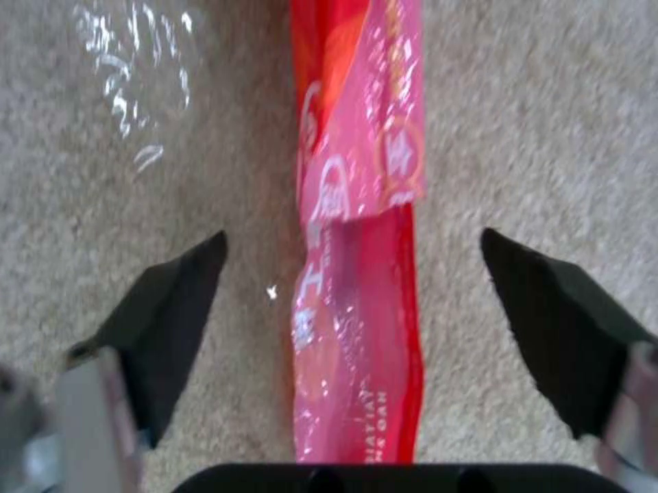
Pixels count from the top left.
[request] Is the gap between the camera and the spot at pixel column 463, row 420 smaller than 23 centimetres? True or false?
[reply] true
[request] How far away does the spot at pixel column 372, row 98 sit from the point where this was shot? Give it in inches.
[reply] around 3.8 inches
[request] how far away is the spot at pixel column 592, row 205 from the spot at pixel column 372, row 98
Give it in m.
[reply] around 0.161 metres
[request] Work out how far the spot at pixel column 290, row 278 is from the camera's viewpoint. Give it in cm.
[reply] around 13.1 centimetres
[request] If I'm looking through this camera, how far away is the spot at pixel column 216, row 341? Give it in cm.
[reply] around 12.3 centimetres
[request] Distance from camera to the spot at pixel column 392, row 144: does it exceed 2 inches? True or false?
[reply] true
